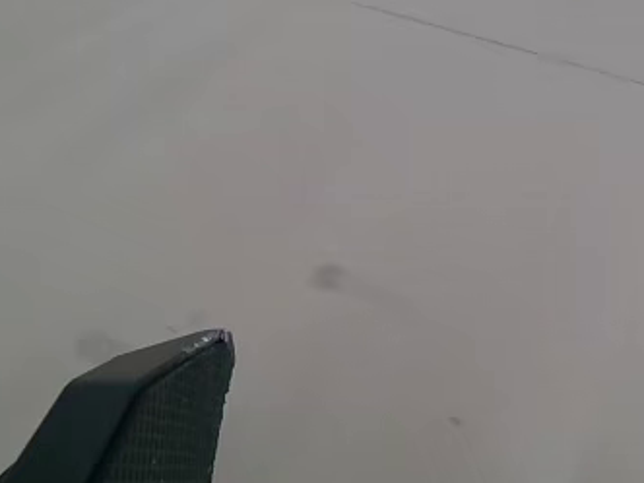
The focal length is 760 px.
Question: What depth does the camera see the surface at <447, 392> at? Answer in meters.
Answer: About 0.164m.

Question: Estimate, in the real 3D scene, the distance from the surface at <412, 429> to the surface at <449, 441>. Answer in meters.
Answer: About 0.008m.

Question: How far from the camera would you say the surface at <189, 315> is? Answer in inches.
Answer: About 7.0in.

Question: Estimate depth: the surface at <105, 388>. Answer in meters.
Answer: About 0.076m.

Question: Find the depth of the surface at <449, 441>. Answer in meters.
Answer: About 0.153m.

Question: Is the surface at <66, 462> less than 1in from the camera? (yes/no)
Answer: No.

